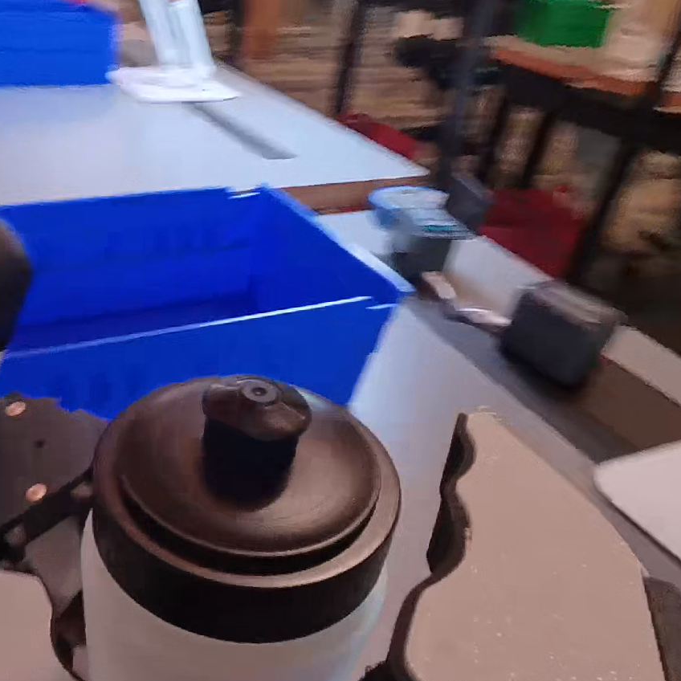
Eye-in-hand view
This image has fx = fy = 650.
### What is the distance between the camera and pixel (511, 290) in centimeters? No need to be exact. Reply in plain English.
I'd say 75 centimetres.

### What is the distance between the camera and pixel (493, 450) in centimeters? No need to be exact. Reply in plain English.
I'd say 12 centimetres.

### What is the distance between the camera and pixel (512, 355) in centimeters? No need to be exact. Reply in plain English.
I'd say 63 centimetres.

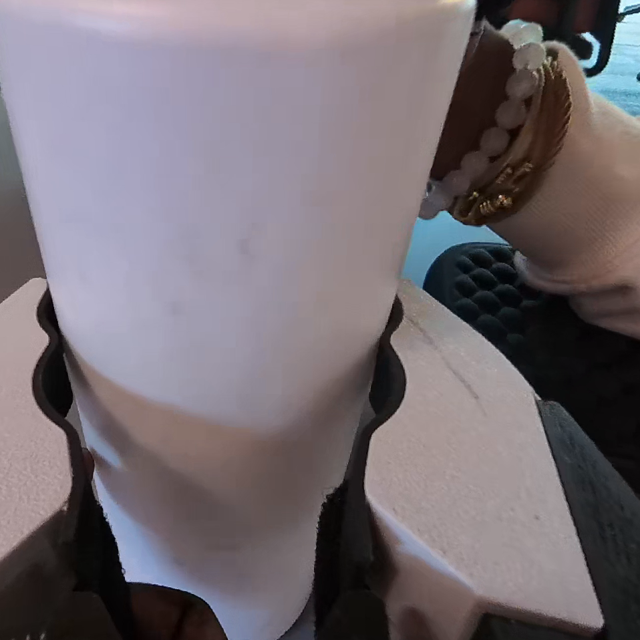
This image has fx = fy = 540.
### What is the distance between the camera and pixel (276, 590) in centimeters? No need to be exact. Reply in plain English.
I'd say 14 centimetres.

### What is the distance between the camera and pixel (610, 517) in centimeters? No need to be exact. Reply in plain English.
I'd say 8 centimetres.

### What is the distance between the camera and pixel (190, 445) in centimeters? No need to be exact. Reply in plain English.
I'd say 10 centimetres.

